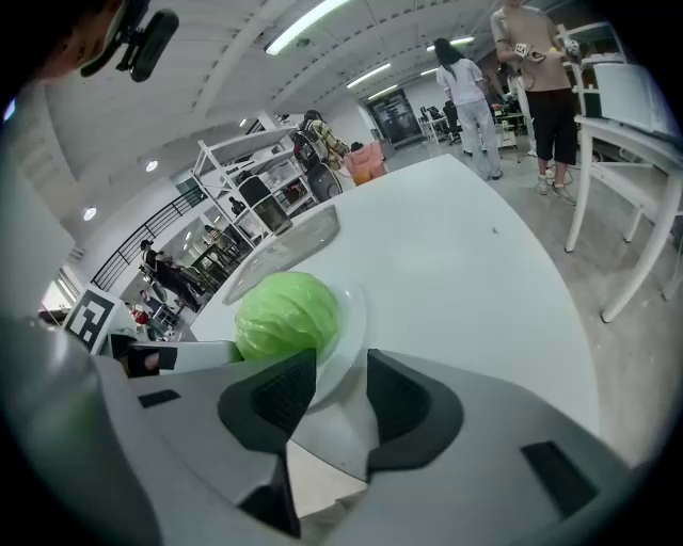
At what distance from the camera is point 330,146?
1331 mm

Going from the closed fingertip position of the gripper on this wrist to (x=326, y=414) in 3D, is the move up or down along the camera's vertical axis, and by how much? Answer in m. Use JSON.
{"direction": "down", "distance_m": 0.048}

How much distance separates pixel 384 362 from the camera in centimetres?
8.2

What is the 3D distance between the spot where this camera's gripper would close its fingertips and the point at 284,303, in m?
0.044

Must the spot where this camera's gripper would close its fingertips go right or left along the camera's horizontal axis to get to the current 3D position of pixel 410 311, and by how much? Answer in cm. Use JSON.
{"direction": "right", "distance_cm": 6.3}

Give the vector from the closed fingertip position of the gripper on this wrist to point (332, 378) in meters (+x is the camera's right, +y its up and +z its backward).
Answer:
(0.001, -0.027, 0.001)

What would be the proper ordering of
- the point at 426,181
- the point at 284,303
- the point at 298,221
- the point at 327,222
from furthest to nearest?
the point at 298,221
the point at 327,222
the point at 426,181
the point at 284,303

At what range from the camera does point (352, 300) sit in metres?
0.159

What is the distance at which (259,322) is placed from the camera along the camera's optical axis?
0.103 m

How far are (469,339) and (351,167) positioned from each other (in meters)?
2.627

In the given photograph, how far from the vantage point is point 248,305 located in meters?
0.118

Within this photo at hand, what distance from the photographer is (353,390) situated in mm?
95

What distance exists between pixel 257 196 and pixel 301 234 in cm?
23.2

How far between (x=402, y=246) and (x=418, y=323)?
0.100m

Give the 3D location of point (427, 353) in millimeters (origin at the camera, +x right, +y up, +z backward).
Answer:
(57, -55, -91)

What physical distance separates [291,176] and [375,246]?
275.5cm

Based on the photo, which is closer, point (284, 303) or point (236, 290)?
point (284, 303)

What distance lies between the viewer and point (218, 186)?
1.656 m

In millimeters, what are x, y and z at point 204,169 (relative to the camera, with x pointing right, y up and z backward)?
(-1795, 1332, -1539)

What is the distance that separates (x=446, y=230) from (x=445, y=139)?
20.871 ft

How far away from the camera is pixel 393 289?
14.5cm

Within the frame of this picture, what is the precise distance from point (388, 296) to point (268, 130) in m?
3.054

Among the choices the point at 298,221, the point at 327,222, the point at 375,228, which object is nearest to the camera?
the point at 375,228

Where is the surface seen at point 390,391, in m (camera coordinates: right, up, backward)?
(0.028, -0.069, -0.075)

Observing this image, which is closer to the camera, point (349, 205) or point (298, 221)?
point (349, 205)

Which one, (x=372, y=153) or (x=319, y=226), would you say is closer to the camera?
(x=319, y=226)

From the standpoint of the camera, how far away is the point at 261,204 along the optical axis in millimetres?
490
